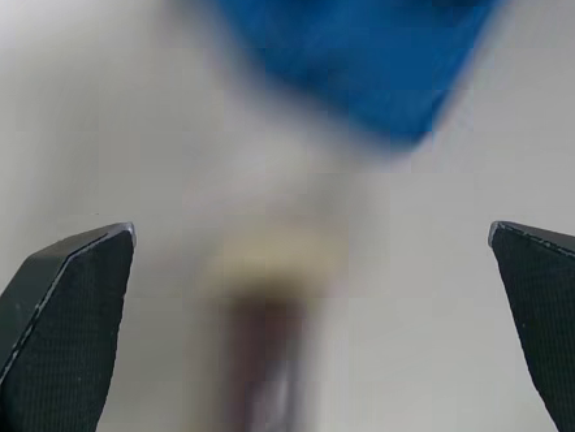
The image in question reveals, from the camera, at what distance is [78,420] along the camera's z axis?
0.240 feet

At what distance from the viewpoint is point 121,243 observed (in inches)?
3.67

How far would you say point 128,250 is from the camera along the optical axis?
9.9cm

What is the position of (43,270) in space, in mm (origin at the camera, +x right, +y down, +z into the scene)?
(-34, 7, 70)

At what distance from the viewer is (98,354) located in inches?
3.23

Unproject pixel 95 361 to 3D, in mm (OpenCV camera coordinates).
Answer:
(-30, 23, 81)

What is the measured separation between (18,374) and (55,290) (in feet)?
0.040

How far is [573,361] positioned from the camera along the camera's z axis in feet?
0.255

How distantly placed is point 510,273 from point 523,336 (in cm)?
1.1

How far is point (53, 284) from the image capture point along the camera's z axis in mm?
67

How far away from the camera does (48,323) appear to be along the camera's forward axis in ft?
0.213

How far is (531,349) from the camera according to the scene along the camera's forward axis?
0.299 ft

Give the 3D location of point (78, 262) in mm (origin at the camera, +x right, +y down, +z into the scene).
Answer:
(-31, 7, 75)

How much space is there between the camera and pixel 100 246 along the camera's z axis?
0.084m
